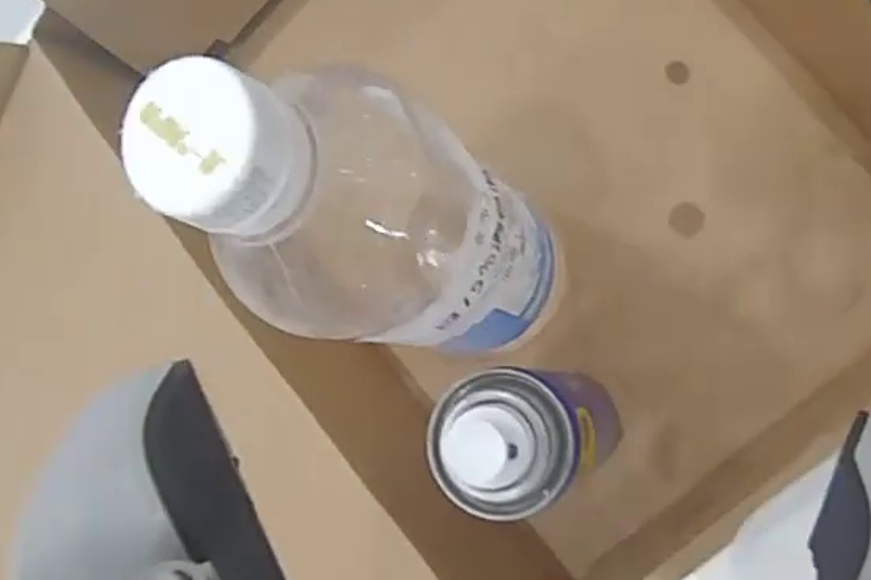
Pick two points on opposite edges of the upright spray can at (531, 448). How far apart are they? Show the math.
Physical size ≈ 4.2 cm
Edges: (469, 376), (568, 490)
Size in the image = sqrt((568 - 469)^2 + (490 - 376)^2) = 151 px
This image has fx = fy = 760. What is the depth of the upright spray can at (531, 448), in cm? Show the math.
Distance = focal length * physical size / size in the image = 760 * 4.2 / 151 = 21.1 cm
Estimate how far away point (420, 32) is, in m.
0.316
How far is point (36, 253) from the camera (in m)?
0.312
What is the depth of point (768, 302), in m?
0.285
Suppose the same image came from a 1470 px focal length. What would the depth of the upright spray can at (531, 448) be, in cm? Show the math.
Distance = focal length * physical size / size in the image = 1470 * 4.2 / 151 = 40.9 cm
